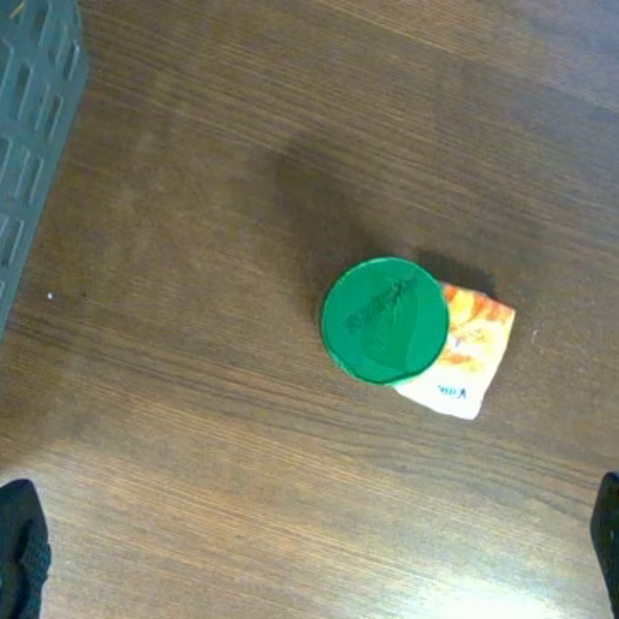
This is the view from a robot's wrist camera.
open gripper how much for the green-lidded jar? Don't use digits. Seven centimetres.
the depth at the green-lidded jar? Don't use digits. Twenty-nine centimetres.
